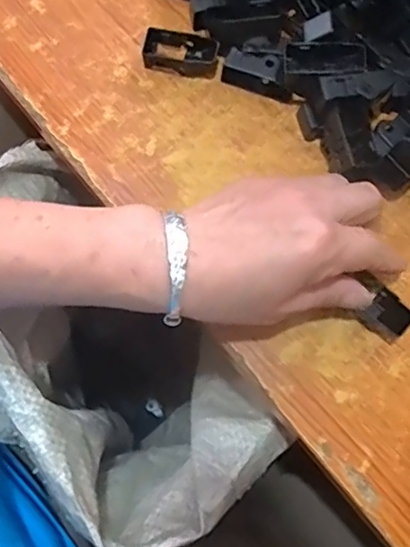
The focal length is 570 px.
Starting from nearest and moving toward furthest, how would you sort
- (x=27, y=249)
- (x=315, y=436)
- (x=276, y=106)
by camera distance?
(x=27, y=249)
(x=315, y=436)
(x=276, y=106)

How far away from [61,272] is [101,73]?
6.69 inches

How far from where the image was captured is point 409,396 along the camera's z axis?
35.2 centimetres

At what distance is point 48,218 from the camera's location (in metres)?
0.29

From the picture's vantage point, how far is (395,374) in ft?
1.16

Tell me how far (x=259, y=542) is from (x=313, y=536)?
0.127 ft

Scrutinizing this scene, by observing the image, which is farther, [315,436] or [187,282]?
[315,436]

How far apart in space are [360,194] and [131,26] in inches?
8.05

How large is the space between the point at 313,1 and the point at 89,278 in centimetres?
23.8

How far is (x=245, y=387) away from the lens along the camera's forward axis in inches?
17.93

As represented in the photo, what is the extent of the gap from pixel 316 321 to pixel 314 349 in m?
0.02

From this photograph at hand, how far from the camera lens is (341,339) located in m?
0.36

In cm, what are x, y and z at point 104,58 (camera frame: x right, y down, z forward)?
(-7.0, -15.0, 38.4)

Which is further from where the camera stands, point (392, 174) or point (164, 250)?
point (392, 174)

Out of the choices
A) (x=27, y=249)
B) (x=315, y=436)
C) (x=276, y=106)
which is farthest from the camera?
(x=276, y=106)

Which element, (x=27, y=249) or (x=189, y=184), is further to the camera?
(x=189, y=184)

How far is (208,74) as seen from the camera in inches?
15.17

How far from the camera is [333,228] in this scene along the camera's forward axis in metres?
0.29

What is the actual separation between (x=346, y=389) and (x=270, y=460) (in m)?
0.09

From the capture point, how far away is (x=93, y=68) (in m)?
0.38

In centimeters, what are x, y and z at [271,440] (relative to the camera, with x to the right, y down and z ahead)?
(4.4, 11.1, 39.8)

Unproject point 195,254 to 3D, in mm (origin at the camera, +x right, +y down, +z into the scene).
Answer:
(-5, -10, 284)

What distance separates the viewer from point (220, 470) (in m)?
0.38
